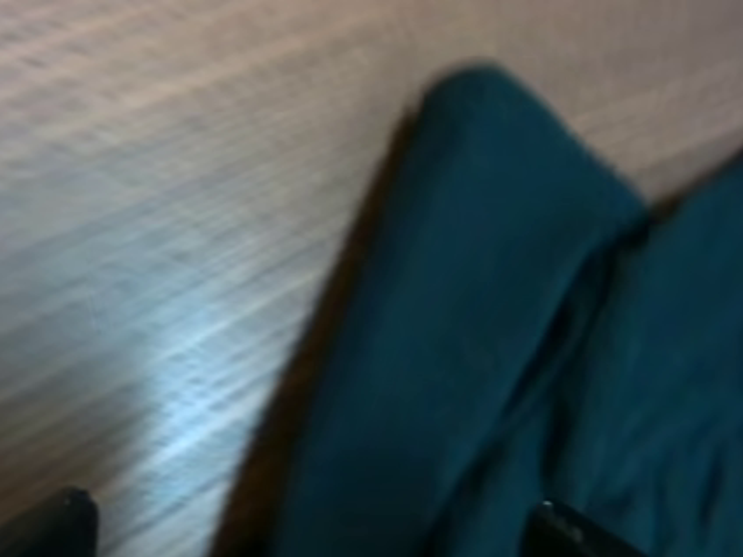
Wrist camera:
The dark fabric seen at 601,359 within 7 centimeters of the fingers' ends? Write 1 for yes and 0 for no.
0
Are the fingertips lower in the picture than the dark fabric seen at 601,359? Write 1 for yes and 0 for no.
1
